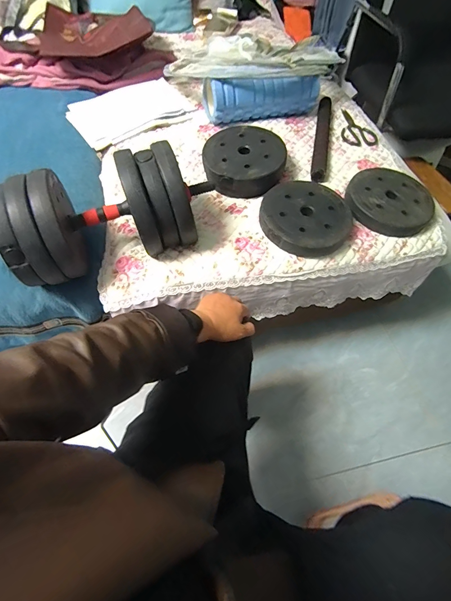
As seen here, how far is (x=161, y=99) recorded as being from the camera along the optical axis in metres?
1.013

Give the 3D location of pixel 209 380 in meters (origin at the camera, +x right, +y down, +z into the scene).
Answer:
(-0.025, 0.128, 0.516)

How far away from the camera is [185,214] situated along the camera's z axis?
637 millimetres

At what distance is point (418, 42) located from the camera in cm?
145.9

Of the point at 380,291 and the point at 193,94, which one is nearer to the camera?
the point at 380,291

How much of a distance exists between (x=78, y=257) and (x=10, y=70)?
850 millimetres

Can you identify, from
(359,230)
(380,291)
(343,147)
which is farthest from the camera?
(343,147)

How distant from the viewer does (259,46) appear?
1.203m

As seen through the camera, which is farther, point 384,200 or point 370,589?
point 384,200

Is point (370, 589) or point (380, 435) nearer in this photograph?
point (370, 589)

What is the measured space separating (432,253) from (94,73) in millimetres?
1183

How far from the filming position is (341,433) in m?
0.921

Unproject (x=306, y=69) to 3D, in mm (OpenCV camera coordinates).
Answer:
(233, -665, 925)

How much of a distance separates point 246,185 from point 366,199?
0.974ft

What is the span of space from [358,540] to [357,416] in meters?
0.584

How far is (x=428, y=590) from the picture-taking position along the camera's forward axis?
1.120ft

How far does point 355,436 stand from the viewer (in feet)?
3.018

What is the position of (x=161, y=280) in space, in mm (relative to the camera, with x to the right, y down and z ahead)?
(-137, -42, 685)

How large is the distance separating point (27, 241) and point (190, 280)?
12.06 inches

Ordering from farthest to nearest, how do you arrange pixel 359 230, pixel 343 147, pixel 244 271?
1. pixel 343 147
2. pixel 359 230
3. pixel 244 271

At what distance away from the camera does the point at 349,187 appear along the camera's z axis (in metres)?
0.854

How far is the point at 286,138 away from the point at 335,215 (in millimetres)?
356

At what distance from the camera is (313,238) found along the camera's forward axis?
719mm
